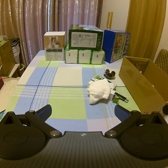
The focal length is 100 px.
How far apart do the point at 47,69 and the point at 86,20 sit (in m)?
1.234

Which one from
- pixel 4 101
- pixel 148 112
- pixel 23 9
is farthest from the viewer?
pixel 23 9

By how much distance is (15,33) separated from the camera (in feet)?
3.885

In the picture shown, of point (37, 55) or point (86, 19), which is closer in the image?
point (37, 55)

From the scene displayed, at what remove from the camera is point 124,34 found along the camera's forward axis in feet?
1.985

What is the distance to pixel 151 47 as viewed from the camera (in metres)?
0.837

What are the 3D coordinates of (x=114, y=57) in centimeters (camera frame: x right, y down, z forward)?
(21.9, -19.3, 66.5)

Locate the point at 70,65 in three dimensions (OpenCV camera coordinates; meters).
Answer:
(-0.084, -0.117, 0.601)

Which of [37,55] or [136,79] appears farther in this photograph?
[37,55]

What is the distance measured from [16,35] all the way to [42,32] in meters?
0.500

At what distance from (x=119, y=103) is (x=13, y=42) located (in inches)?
62.29

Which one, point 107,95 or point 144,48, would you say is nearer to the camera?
point 107,95

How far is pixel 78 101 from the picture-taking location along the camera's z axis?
1.281ft

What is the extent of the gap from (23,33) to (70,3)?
0.888 metres

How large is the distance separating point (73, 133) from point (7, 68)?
51.43 inches

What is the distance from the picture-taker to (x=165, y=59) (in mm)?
711

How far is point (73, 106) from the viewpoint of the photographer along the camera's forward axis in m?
0.369

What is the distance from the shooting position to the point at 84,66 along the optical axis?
0.604 m

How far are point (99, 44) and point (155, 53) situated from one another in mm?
838

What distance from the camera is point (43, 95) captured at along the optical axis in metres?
0.399

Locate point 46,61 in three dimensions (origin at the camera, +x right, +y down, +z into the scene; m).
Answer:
(-0.259, -0.155, 0.619)

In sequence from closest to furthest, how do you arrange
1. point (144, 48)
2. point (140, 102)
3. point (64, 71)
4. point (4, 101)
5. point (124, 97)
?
point (140, 102) < point (124, 97) < point (64, 71) < point (4, 101) < point (144, 48)

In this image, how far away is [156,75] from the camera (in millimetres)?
462
